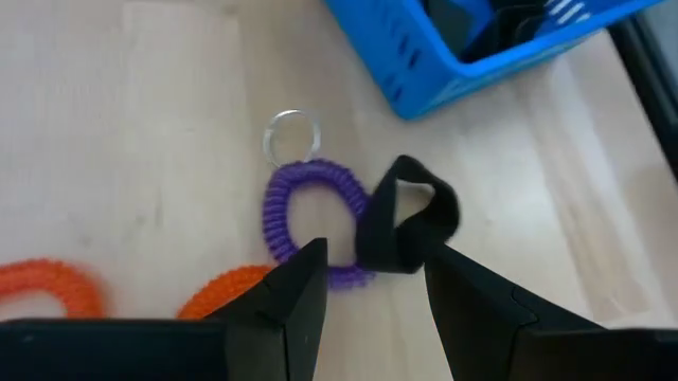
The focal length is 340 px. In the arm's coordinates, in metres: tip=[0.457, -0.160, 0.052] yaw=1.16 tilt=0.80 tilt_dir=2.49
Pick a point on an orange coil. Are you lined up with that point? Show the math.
Orange coil: at (236, 280)
Spot straight below the gripper: (339, 284)
Gap right in the picture ~ -0.044 m
Gap up in the picture ~ -0.002 m
Picture right, in the arm's axes = (cos(yaw), sin(yaw)) = (cos(1.16), sin(1.16)) = (0.399, 0.917)
Picture up, in the arm's axes = (-sin(yaw), cos(yaw)) = (-0.917, 0.399)
Move = gap right * picture right + gap up * picture up = -0.044 * (0.399, 0.917) + (-0.002) * (-0.917, 0.399) = (-0.016, -0.041) m
Goal = tip + move = (0.457, -0.160) + (-0.016, -0.041) = (0.441, -0.201) m
Length of the move = sqrt((-0.016)**2 + (-0.041)**2) = 0.044 m
Lined up (within 0.02 m)? 0.044 >= 0.02, so no
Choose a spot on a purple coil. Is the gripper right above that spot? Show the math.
Purple coil: at (295, 175)
Spot straight below the gripper: (339, 284)
Gap right in the picture ~ -0.023 m
Gap up in the picture ~ 0.049 m
Picture right, in the arm's axes = (cos(yaw), sin(yaw)) = (cos(1.16), sin(1.16)) = (0.399, 0.917)
Picture up, in the arm's axes = (-sin(yaw), cos(yaw)) = (-0.917, 0.399)
Move = gap right * picture right + gap up * picture up = -0.023 * (0.399, 0.917) + 0.049 * (-0.917, 0.399) = (-0.054, -0.002) m
Goal = tip + move = (0.457, -0.160) + (-0.054, -0.002) = (0.403, -0.162) m
Length of the move = sqrt((-0.054)**2 + (-0.002)**2) = 0.054 m
Lined up (within 0.02 m)? 0.054 >= 0.02, so no
